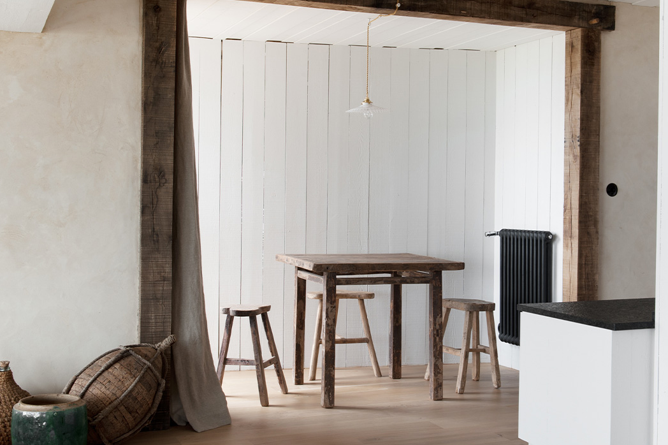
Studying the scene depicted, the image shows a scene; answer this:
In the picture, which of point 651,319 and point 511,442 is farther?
point 511,442

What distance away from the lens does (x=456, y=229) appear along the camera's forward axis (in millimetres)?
6443

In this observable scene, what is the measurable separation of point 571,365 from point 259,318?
3.11m

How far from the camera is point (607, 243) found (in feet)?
17.3

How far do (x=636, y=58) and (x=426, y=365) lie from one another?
8.98ft

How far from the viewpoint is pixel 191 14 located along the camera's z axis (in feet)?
17.2

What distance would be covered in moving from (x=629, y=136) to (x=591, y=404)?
2.64 m

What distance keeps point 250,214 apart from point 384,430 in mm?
2282

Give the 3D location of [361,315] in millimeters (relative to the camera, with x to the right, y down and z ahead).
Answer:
(207, 692, 6002)

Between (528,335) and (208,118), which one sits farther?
(208,118)

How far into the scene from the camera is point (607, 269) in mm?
5286

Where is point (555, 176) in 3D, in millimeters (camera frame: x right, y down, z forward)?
(1583, -326, 5712)

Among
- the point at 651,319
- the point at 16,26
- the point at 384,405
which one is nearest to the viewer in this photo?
the point at 651,319

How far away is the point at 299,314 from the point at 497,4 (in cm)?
241

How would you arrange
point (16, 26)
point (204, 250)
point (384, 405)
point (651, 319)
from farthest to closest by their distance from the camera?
point (204, 250), point (384, 405), point (16, 26), point (651, 319)

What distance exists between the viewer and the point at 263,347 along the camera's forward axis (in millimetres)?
6053

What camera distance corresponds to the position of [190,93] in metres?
4.36

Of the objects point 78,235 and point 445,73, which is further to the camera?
point 445,73

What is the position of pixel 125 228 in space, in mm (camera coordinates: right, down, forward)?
(-1079, 31, 4269)

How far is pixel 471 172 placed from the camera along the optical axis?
21.2 feet

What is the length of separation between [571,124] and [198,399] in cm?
292

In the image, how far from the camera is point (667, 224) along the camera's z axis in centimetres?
311

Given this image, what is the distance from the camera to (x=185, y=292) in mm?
4405
